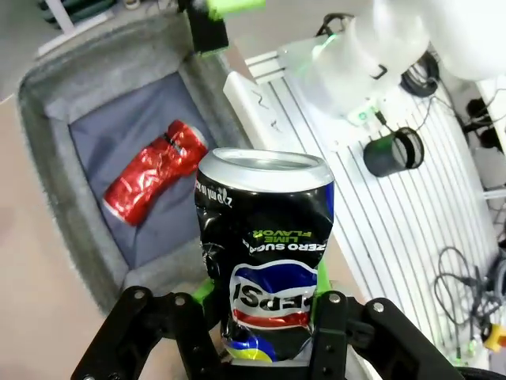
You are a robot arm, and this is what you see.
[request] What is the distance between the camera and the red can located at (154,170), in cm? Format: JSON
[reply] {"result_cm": 29}
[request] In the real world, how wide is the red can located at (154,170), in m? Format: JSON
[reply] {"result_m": 0.05}
